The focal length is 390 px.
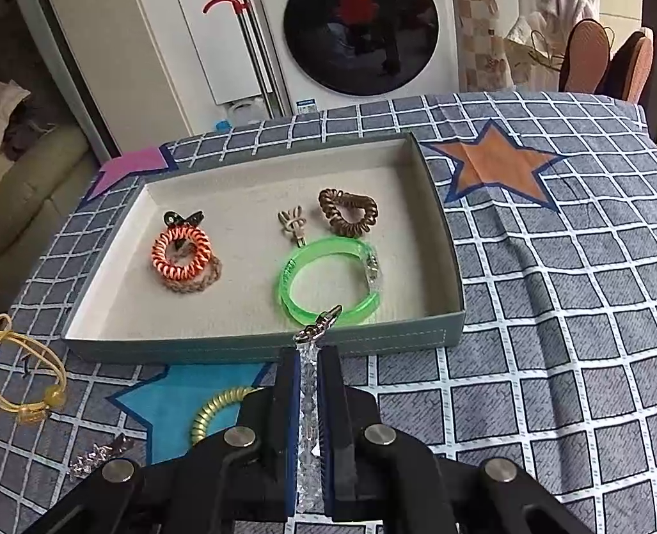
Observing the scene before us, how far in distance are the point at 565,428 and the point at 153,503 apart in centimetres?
21.2

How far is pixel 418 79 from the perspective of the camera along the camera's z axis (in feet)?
3.942

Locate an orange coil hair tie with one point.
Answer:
(181,252)

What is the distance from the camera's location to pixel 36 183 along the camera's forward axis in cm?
80.6

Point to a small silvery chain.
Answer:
(99, 455)

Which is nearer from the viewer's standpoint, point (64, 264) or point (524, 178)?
point (524, 178)

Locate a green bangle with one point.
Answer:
(325, 281)

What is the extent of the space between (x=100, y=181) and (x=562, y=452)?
2.008 ft

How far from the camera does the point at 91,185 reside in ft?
1.624

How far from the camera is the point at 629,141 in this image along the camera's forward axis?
346 millimetres

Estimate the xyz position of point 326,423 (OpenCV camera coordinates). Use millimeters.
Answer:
(0, 36, 85)

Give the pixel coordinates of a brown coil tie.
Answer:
(348,209)

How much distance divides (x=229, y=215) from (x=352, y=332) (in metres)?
0.200

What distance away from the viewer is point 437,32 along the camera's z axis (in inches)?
42.39

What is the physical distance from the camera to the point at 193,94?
3.581 feet

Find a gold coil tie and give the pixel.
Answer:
(206, 414)

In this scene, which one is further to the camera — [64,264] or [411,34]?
[411,34]

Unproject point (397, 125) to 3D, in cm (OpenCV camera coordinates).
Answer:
(8.2, -16.3, 43.2)

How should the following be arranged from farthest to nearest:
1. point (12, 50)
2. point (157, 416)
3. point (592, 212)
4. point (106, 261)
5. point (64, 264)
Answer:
point (12, 50)
point (64, 264)
point (106, 261)
point (592, 212)
point (157, 416)

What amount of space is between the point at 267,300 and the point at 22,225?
950mm

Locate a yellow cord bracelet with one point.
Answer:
(24,378)

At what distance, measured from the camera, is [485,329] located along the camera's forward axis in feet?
0.784

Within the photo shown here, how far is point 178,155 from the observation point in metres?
0.486
